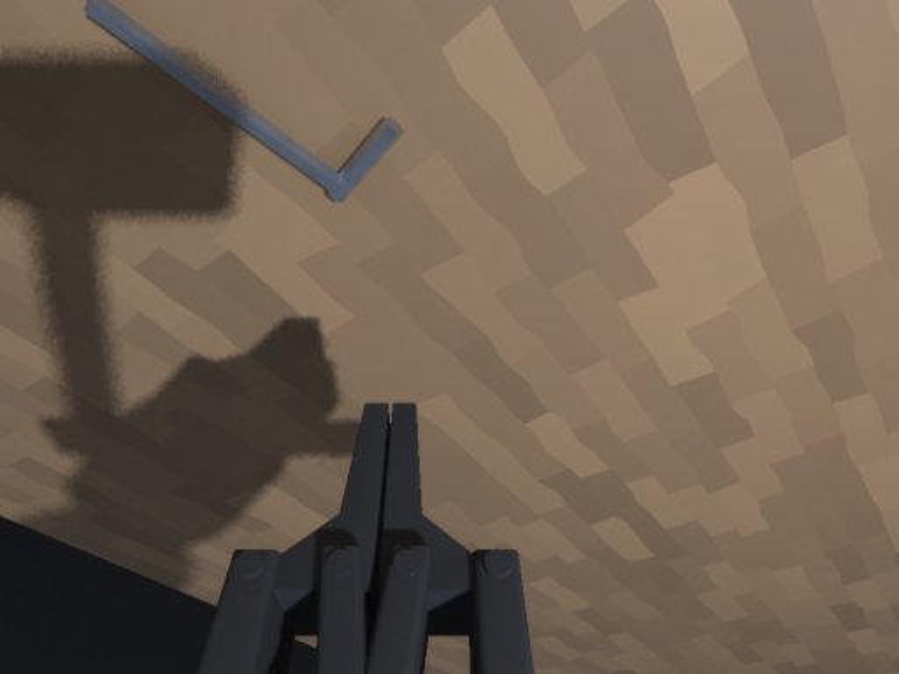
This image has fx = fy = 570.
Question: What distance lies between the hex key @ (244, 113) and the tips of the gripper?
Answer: 10.2 cm

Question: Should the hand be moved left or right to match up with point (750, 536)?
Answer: right

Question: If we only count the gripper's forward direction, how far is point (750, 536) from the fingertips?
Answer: 8.4 cm

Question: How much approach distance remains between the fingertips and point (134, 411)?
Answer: 9.0 cm

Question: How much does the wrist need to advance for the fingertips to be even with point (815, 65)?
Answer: 8.4 cm

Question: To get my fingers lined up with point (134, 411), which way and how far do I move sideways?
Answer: 13.2 cm to the left

